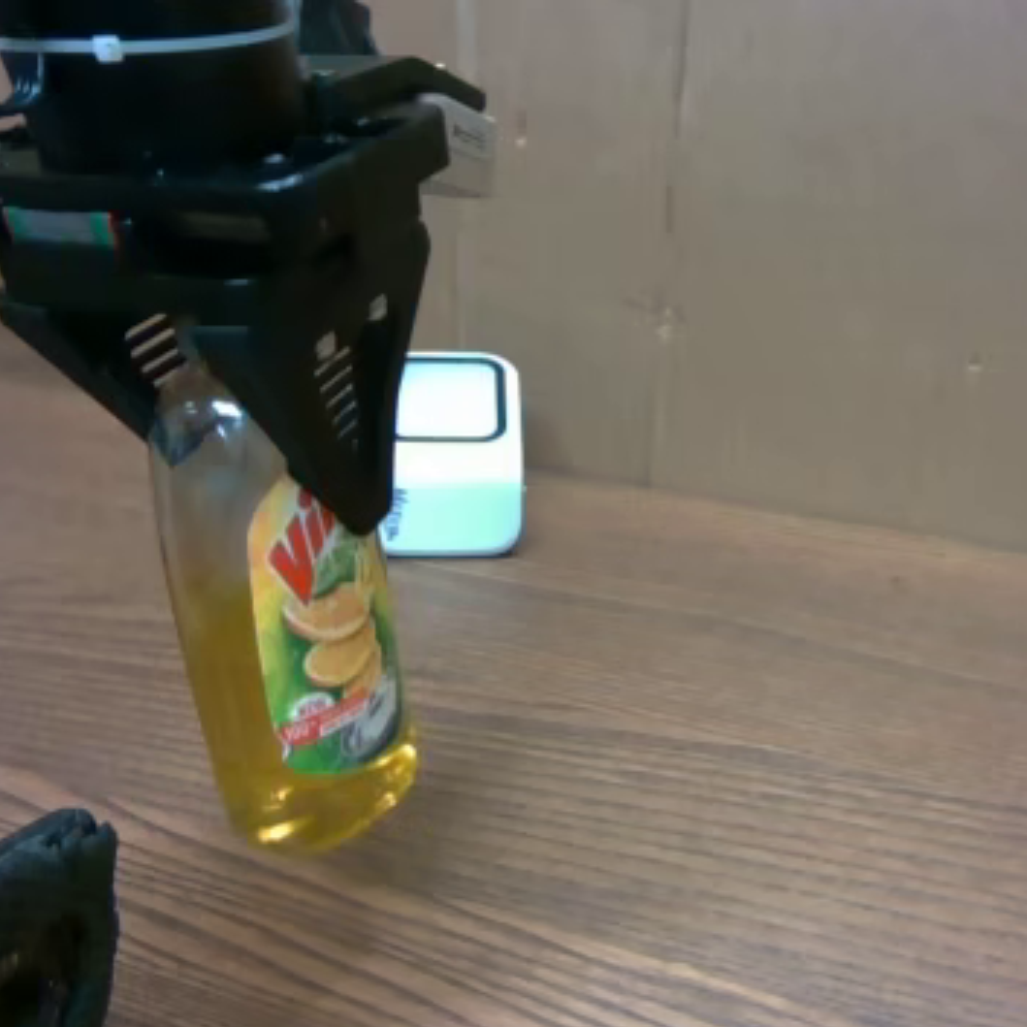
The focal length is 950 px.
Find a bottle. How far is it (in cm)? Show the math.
Location: (280, 592)
Endpoints: (178, 622), (386, 576)
Size in pixels = sqrt((386 - 178)^2 + (622 - 576)^2) = 213 px
Actual size: about 5.4 cm
Depth = focal length * actual size / size in pixels = 950 * 5.4 / 213 = 24.1 cm
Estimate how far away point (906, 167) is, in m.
0.536
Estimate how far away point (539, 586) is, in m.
0.526
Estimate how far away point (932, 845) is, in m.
0.361
